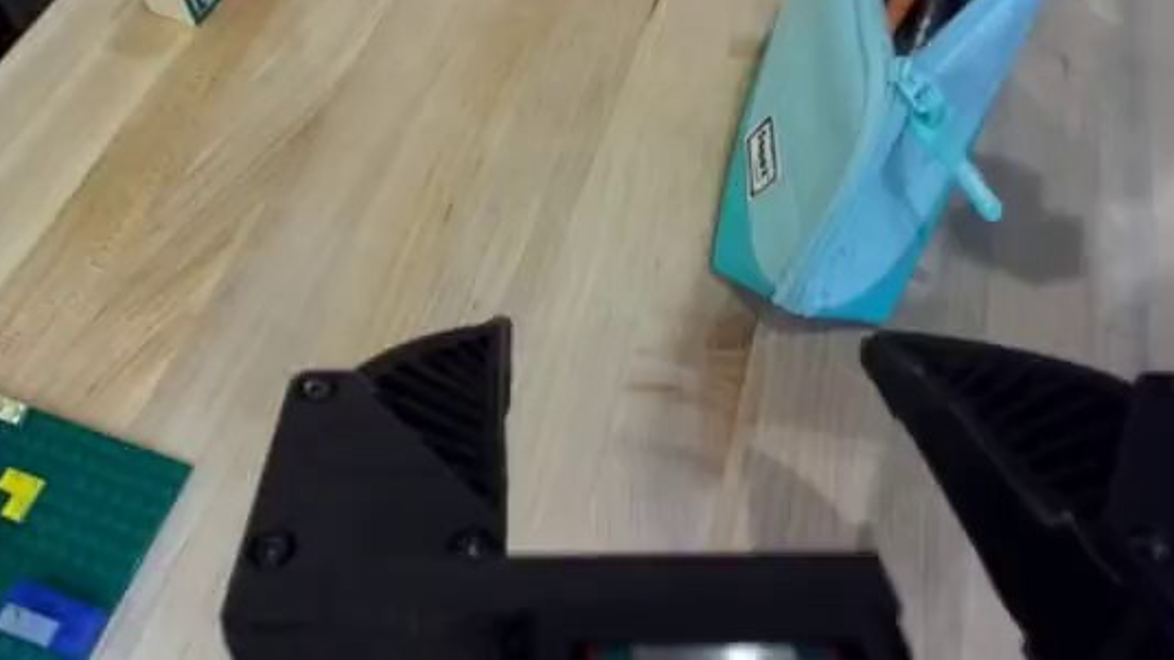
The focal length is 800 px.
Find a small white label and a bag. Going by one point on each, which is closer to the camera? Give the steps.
Small white label: pixel (763, 167), depth ≈ 33.6 cm
Bag: pixel (861, 115), depth ≈ 28.7 cm
Depths: 28.7 < 33.6
Answer: bag
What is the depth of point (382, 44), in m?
0.42
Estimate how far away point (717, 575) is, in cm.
9.4
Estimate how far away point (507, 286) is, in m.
0.35
